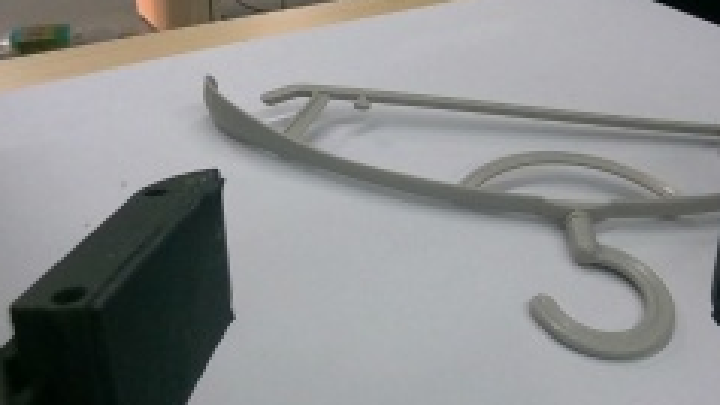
Which is the closer of the two, the surface at (x=80, y=288) or the surface at (x=282, y=303)?
(1) the surface at (x=80, y=288)
(2) the surface at (x=282, y=303)
Answer: 1
Out of the surface at (x=128, y=92) and the surface at (x=83, y=52), which one is the farther away?
(1) the surface at (x=128, y=92)
(2) the surface at (x=83, y=52)
Answer: 2
Is the surface at (x=567, y=261) at less than 0.5 metres from the camera?
(1) No
(2) Yes
Answer: 2
How far does the surface at (x=467, y=140) lie from the point of view of this shot?
(1) 0.392 metres
(2) 0.193 metres
Answer: 1
At what distance from the camera does the surface at (x=173, y=252) appear?
(1) 0.083 metres
(2) 0.033 metres
(3) 0.053 metres
(4) 0.021 metres
Answer: 1
